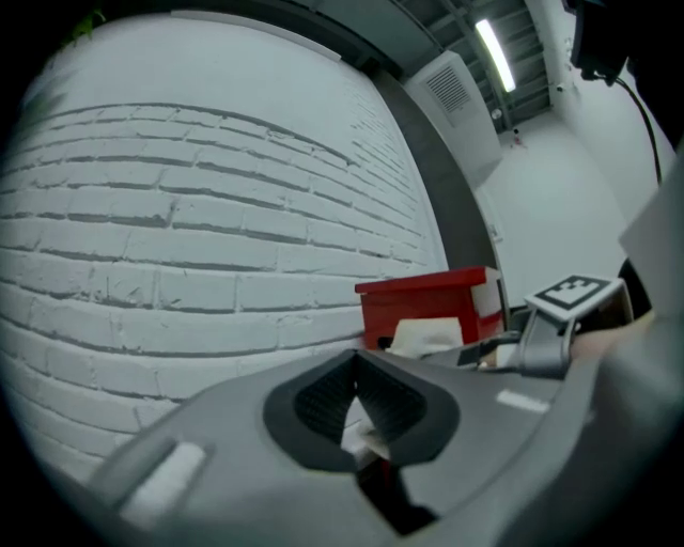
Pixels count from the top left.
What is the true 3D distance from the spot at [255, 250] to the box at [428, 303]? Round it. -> ~11 inches.
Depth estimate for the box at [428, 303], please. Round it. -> ~8 inches.
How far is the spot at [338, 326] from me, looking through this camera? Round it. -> ~12 inches.
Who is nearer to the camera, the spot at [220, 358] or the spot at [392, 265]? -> The spot at [220, 358].
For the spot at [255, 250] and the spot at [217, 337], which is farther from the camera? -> The spot at [255, 250].
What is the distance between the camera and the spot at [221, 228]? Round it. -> ~9 inches.
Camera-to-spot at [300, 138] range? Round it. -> ~14 inches.
